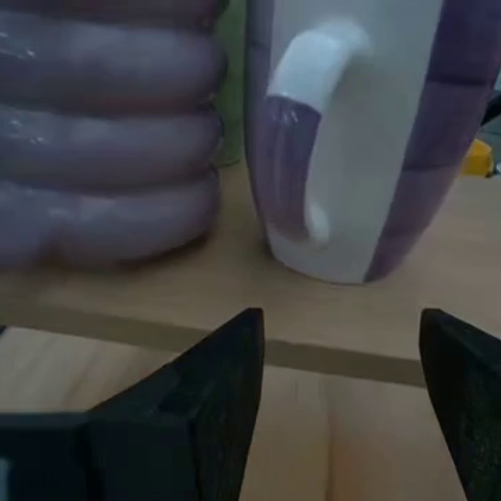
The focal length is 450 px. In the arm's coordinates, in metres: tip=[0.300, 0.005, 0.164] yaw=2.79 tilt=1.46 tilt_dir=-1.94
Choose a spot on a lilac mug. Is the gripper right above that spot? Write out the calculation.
Lilac mug: pixel (372, 70)
Spot straight below the gripper: (333, 410)
Offset right in the image ≈ -0.003 m
Offset up in the image ≈ 0.021 m
Image right, in the arm's axes = (cos(yaw), sin(yaw)) = (cos(2.79), sin(2.79)) = (-0.939, 0.344)
Image up, in the arm's axes = (-sin(yaw), cos(yaw)) = (-0.344, -0.939)
Move = offset right × image right + offset up × image up = -0.003 × (-0.939, 0.344) + 0.021 × (-0.344, -0.939) = (-0.004, -0.021) m
New position = tip + move = (0.300, 0.005) + (-0.004, -0.021) = (0.296, -0.016) m
Distance to move = √((-0.004)² + (-0.021)²) = 0.021 m
Lined up (within 0.02 m)? 0.021 ≥ 0.02, so no
